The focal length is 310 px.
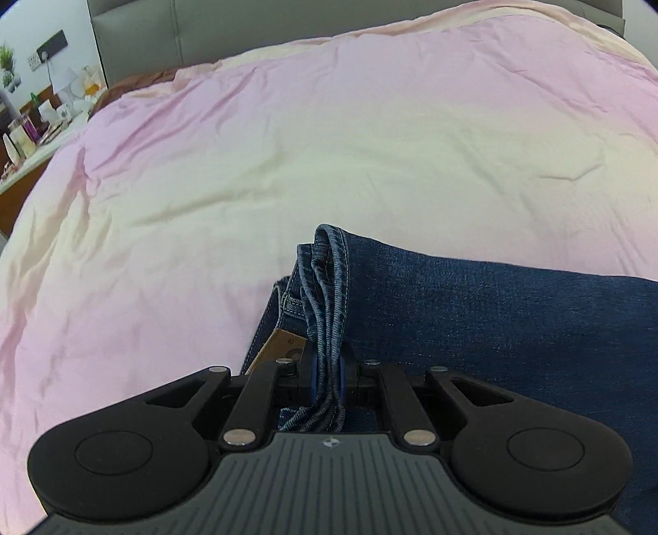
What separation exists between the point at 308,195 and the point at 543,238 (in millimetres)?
216

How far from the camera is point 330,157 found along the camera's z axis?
28.2cm

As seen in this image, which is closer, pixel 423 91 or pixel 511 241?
pixel 511 241

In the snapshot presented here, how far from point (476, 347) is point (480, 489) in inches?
4.35

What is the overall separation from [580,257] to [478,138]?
0.172 metres

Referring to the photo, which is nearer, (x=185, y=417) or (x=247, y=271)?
(x=185, y=417)

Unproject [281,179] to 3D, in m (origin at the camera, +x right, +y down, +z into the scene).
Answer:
(-0.045, -0.088, 0.271)

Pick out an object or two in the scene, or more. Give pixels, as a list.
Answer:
- jeans (329,287)

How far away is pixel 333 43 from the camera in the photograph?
45.0 cm

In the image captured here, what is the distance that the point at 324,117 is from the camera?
31.7 cm

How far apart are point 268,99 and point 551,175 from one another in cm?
36.3

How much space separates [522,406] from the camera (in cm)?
6.3

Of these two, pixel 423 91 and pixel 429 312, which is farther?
pixel 423 91

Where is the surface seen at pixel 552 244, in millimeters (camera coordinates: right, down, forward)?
(199, -27, 221)

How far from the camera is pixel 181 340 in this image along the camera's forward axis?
7.71 inches

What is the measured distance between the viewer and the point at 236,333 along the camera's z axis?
0.197 meters

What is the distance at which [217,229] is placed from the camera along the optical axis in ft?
0.810

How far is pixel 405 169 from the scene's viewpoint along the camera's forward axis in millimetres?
270
